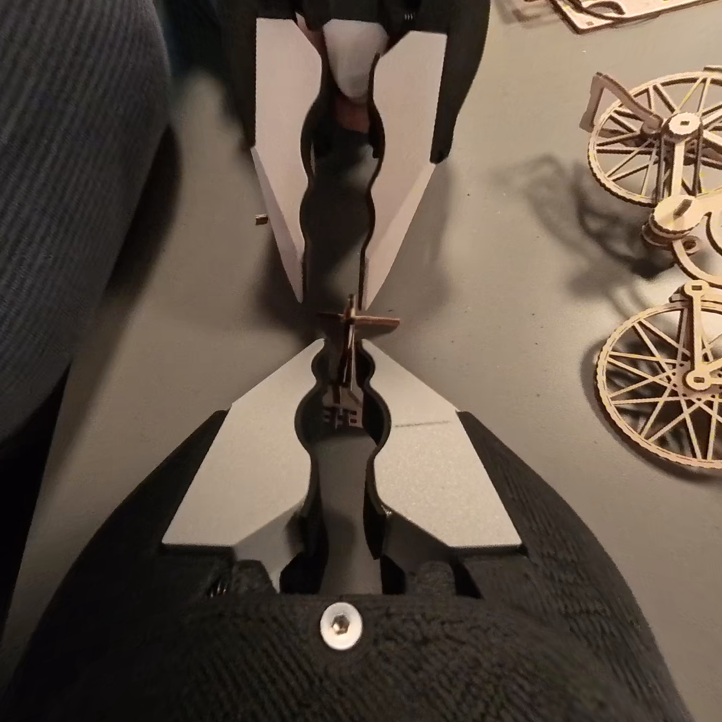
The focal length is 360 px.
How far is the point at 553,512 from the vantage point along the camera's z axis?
70mm

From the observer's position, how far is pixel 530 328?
0.563 feet

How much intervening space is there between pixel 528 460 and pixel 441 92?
0.474ft

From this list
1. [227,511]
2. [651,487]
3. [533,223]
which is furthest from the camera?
[533,223]

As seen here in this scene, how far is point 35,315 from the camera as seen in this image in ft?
0.456

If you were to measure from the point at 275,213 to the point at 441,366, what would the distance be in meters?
0.098

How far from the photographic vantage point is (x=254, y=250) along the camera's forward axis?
196mm

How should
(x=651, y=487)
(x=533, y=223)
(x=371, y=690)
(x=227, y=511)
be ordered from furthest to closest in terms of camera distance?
(x=533, y=223) → (x=651, y=487) → (x=227, y=511) → (x=371, y=690)

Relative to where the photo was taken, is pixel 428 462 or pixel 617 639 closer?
pixel 617 639

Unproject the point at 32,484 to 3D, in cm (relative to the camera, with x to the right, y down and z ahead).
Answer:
(-21.9, 8.2, 22.7)

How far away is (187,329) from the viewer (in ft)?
0.585

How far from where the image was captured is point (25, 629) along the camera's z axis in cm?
12.8

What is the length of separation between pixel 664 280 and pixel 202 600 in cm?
22.1

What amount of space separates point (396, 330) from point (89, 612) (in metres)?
0.145

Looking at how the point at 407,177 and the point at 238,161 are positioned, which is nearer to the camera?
the point at 407,177

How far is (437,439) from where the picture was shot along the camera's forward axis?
8.7 cm

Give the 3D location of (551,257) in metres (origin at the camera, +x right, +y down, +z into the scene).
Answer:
(0.094, -0.051, 0.186)

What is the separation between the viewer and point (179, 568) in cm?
5.8

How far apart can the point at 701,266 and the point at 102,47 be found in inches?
11.03

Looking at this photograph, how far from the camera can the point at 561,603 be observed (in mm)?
56

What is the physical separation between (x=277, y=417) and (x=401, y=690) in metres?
0.062

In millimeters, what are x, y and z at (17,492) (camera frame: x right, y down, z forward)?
(-225, 86, 223)

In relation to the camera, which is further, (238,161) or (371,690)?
(238,161)
